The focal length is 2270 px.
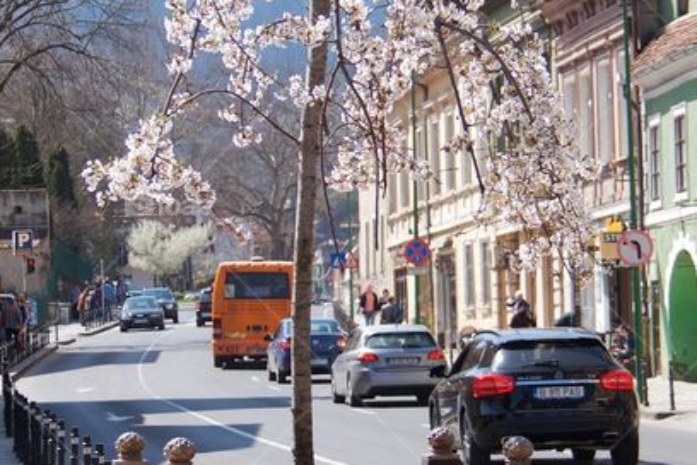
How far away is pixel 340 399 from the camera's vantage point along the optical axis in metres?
42.7

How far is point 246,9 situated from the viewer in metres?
8.88

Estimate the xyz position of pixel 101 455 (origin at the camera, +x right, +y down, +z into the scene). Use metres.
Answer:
(-1.50, 1.35, 13.85)

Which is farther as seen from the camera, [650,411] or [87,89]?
[87,89]

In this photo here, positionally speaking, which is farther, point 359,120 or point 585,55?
point 585,55

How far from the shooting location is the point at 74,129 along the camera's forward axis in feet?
245

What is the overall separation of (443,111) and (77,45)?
12937 mm

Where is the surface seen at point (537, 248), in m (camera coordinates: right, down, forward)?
(0.77, 0.07, 9.19)

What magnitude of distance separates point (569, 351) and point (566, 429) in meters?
0.88

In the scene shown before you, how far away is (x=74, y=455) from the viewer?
16026 millimetres

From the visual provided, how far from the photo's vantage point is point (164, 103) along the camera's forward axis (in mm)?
8854

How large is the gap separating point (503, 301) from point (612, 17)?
1393cm

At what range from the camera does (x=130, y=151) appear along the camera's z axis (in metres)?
8.76

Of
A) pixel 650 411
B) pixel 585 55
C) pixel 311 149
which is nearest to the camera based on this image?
pixel 311 149

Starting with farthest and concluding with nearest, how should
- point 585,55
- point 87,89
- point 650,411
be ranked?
point 87,89, point 585,55, point 650,411

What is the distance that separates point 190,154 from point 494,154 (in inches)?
55.2

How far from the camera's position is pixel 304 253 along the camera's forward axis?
8.08m

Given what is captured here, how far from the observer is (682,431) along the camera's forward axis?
32.9 m

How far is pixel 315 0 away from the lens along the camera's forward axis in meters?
8.56

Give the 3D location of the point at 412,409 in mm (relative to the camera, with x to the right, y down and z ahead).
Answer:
(1125, 3107, 39799)

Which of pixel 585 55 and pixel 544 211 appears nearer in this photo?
pixel 544 211

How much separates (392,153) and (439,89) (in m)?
60.7

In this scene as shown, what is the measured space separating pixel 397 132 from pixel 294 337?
112cm
